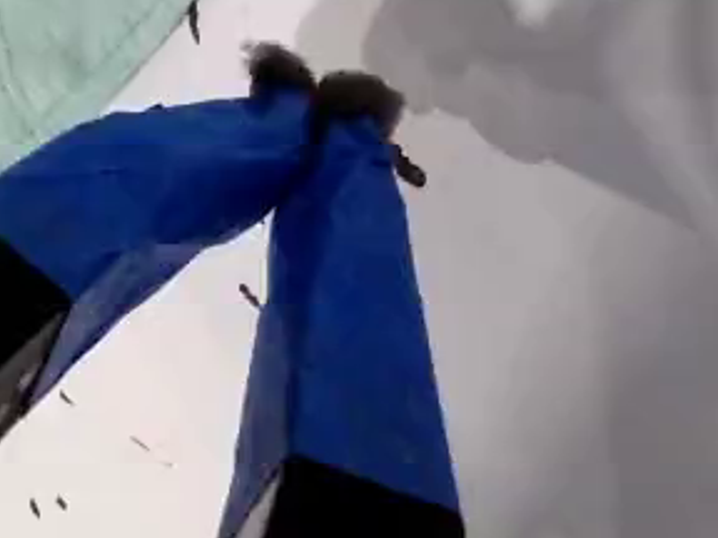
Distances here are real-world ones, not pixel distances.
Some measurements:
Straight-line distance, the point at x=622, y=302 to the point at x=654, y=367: 1.0 cm.
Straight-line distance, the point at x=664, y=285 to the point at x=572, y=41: 3.7 cm.
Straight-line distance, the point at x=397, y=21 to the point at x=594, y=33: 3.3 cm.
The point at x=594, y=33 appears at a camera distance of 17.0 cm.
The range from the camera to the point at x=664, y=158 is 16.9 cm.
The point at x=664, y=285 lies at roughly 17.3 cm from the camera.
